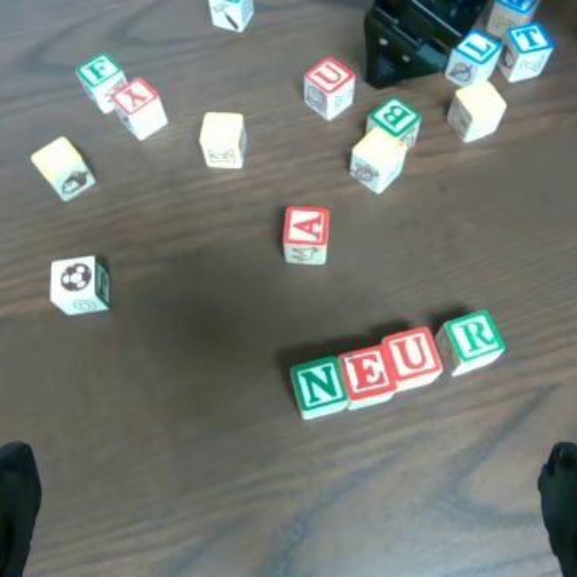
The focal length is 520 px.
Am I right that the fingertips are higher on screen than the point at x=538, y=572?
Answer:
Yes.
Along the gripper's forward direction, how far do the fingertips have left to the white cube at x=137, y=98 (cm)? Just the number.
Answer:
36.3
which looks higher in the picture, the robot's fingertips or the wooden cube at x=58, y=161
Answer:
The wooden cube at x=58, y=161.
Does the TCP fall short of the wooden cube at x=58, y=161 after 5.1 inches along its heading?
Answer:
Yes.
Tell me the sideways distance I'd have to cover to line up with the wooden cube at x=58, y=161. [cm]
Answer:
16.9 to the left
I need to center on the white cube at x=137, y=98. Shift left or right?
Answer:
left
